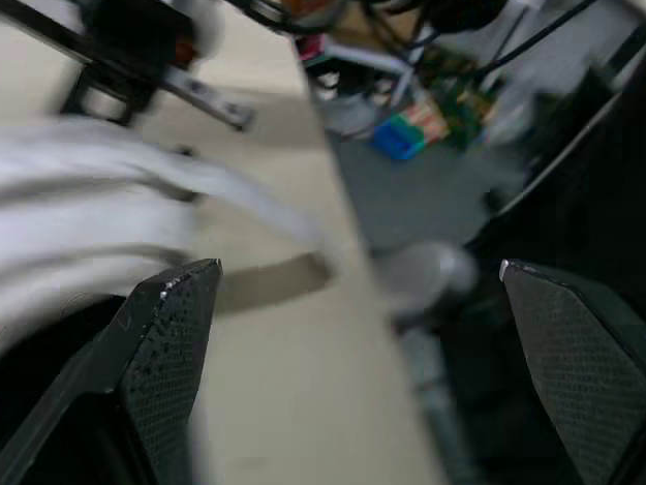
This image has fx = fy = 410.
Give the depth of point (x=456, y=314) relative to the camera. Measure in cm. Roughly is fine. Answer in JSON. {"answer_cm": 42}
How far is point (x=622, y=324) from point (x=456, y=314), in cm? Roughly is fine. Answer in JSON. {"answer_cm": 37}
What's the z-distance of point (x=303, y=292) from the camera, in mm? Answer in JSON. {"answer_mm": 187}
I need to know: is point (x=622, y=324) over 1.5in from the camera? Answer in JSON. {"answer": true}
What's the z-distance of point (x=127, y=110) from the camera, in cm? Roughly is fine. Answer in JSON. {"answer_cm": 18}
